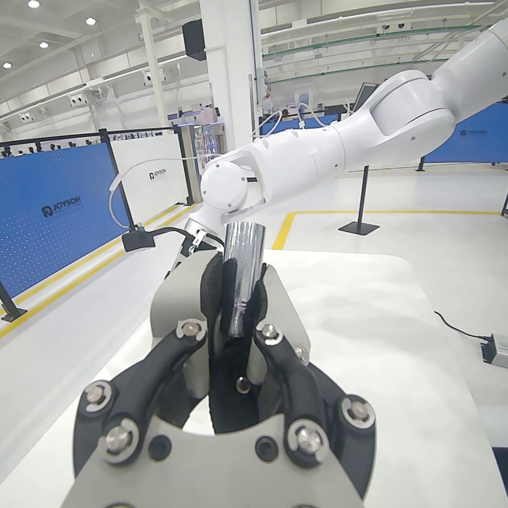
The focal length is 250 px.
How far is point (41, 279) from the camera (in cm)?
208.0
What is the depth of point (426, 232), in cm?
220.2
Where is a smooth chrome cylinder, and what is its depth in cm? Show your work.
Position in the image: (244, 243)
Opposite edges: (236, 337), (246, 222)
Size in pixels = √((246 - 236)² + (337 - 222)²) = 115 px
Real size ≈ 5.4 cm
Distance from the camera = focal length · real size / size in pixels = 250 · 5.4 / 115 = 11.7 cm
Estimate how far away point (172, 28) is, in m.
4.820
